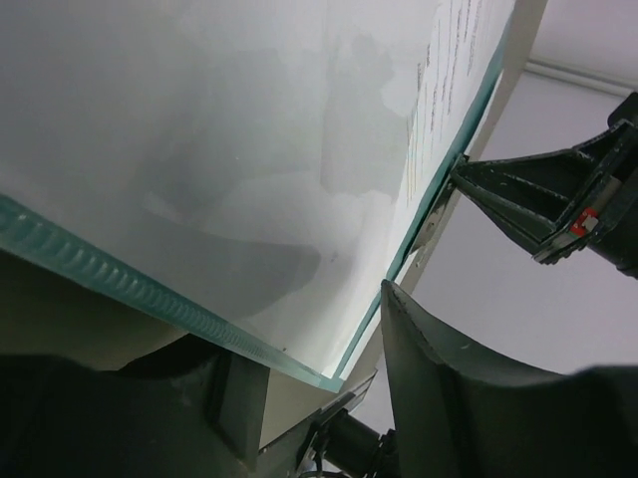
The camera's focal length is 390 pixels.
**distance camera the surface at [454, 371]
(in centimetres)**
6.3 cm.

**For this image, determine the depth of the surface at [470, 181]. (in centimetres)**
28.1 cm.

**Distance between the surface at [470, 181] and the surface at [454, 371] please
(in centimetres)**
24.2 cm.

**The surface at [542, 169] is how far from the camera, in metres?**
0.277 m.

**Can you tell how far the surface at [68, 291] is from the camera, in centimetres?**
8.7 cm.

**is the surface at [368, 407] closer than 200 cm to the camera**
Yes.

